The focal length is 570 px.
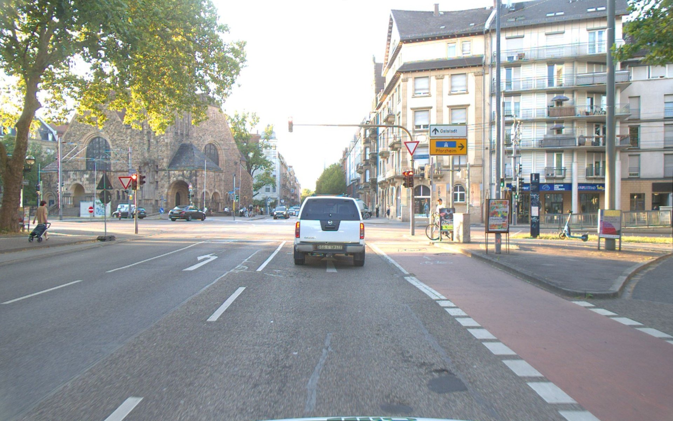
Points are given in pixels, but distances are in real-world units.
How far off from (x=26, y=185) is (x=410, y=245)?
21254 millimetres

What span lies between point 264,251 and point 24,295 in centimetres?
926

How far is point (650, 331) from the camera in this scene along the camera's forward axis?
23.3 ft

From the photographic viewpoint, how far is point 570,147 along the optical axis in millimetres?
54296

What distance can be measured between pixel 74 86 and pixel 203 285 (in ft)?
89.8

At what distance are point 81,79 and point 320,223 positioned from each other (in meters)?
25.4

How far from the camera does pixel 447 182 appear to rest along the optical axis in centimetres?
5900

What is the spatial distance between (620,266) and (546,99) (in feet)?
150

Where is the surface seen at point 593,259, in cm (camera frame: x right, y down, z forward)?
(661, 132, 1485)

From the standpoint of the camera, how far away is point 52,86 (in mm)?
32886

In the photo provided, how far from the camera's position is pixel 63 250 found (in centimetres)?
2119

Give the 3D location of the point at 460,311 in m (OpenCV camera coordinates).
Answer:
(1.74, 1.47, 8.35)

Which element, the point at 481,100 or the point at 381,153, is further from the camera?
the point at 381,153

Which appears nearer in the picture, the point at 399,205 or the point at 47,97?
the point at 47,97

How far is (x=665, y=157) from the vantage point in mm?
55600

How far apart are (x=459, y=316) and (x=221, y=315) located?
3329mm

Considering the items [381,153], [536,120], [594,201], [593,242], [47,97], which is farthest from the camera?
[381,153]

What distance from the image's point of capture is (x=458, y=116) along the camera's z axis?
5877cm

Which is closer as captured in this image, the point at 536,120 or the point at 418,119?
the point at 536,120

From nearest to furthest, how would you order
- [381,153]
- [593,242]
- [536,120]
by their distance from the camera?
[593,242]
[536,120]
[381,153]

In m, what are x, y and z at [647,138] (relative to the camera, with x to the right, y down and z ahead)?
(30.18, -6.42, 55.92)

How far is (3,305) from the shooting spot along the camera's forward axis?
29.5 ft

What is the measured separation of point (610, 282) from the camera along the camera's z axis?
10.8 m
